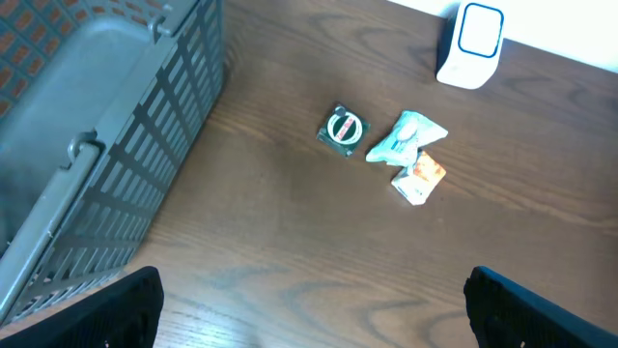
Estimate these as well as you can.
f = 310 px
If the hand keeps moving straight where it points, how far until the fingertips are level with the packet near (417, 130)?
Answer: 40.4 cm
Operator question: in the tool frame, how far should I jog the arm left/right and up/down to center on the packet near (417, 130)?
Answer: Right 16.8 cm / down 8.4 cm
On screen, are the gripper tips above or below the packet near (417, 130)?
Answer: Below
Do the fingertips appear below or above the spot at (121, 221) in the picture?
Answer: Below
